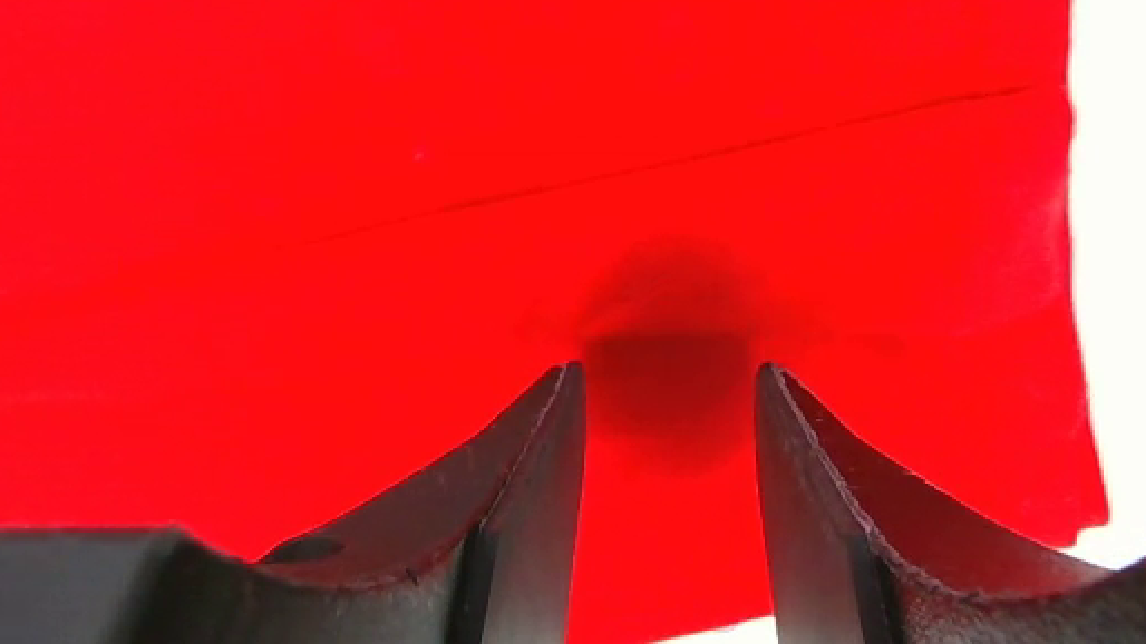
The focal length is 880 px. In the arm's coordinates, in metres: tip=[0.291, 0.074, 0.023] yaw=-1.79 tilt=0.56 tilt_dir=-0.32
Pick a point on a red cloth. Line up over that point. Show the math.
Red cloth: pixel (397, 74)
Going straight down, the gripper lands at: (663, 358)
Offset right in the image ≈ -0.042 m
Offset up in the image ≈ 0.052 m
Image right, in the arm's axes = (cos(yaw), sin(yaw)) = (cos(-1.79), sin(-1.79)) = (-0.217, -0.976)
Image up, in the arm's axes = (-sin(yaw), cos(yaw)) = (0.976, -0.217)
Move = offset right * image right + offset up * image up = -0.042 * (-0.217, -0.976) + 0.052 * (0.976, -0.217) = (0.060, 0.030) m
Target = tip + move = (0.291, 0.074) + (0.060, 0.030) = (0.351, 0.104) m
Distance to move = sqrt(0.060^2 + 0.030^2) = 0.067 m
Lined up before moving (within 0.02 m)? 0.067 >= 0.02, so no
